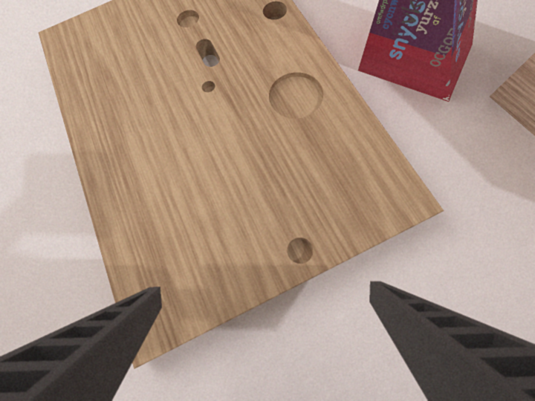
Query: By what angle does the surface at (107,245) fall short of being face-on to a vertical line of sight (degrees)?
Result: 0 deg
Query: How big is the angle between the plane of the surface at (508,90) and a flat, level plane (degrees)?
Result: 90 deg
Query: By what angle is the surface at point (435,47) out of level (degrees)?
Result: 90 deg
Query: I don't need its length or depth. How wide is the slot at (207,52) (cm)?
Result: 1 centimetre
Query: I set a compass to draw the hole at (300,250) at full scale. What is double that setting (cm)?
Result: 1 centimetre
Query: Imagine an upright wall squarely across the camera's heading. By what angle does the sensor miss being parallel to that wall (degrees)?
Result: 72 deg
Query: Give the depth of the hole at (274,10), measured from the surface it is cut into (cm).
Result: 1 centimetre
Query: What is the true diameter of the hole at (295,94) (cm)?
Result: 3 centimetres
